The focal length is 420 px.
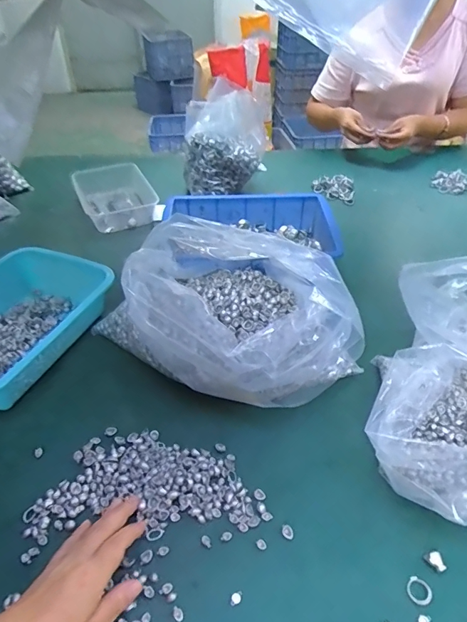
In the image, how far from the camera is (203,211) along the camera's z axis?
0.835 meters

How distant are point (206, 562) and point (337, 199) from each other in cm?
77.2

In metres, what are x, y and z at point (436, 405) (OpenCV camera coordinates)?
(0.219, 0.102, 0.458)

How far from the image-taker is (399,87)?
1076mm

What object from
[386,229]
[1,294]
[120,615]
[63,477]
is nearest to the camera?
[120,615]

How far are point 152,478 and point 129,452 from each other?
0.046 m

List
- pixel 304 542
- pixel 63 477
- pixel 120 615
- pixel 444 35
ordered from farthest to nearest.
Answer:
pixel 444 35
pixel 63 477
pixel 304 542
pixel 120 615

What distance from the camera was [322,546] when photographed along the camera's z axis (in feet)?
1.353

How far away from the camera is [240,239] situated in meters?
0.564

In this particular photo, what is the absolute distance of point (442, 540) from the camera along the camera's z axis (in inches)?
16.34

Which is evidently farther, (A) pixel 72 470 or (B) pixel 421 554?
(A) pixel 72 470

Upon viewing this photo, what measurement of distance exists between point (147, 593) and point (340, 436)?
26.3 centimetres

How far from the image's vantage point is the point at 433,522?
0.427 m

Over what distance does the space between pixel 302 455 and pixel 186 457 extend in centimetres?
13.2

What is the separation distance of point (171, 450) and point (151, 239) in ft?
0.908

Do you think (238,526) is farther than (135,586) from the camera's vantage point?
Yes

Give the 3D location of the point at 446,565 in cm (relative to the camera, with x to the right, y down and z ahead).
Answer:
(20.0, 23.9, 39.7)

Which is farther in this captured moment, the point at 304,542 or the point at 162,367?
the point at 162,367

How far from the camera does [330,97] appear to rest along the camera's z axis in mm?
1163

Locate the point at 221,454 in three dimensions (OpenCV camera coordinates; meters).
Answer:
(-0.014, 0.168, 0.495)

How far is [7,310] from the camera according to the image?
0.701m

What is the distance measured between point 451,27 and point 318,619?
1.215m

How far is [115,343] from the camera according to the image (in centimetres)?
62.6
